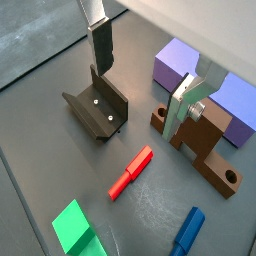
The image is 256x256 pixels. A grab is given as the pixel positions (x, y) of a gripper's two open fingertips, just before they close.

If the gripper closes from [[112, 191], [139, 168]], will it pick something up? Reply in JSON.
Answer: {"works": false, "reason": "too_narrow"}

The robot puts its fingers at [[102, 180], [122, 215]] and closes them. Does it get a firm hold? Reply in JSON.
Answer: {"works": false, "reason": "off_balance"}

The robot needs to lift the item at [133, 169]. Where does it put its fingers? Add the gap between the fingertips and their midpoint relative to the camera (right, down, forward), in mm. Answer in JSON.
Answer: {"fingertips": [[123, 164], [139, 185]], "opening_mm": 43, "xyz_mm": [11, 66, 293]}

